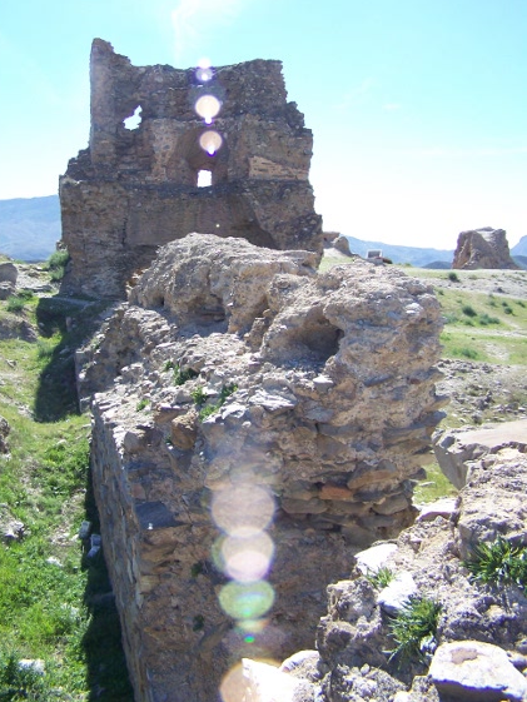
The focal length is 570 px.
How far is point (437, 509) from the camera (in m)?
2.617
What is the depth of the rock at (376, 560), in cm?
247.7
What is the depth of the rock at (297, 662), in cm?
243.6
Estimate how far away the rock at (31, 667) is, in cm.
437.9
